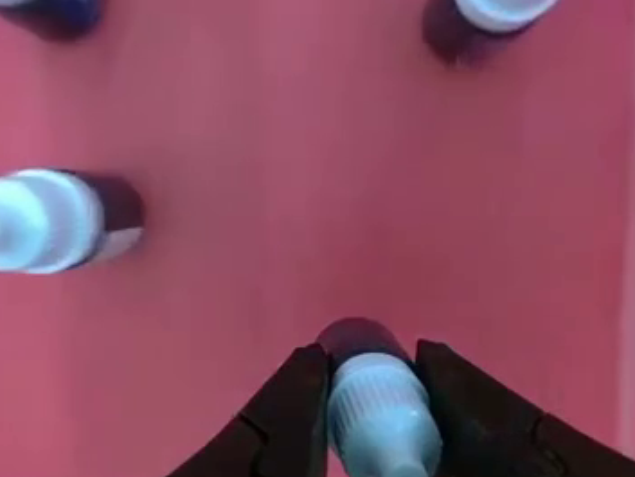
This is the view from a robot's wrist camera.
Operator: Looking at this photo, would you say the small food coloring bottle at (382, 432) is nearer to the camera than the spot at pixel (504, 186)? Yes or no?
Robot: Yes
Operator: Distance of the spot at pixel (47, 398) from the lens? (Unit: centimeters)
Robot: 13.2
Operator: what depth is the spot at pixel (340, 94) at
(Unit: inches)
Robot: 4.9
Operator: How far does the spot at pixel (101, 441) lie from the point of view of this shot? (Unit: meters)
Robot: 0.132
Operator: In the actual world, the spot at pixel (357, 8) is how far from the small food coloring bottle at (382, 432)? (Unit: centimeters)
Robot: 8.5
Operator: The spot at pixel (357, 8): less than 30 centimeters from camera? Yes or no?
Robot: Yes
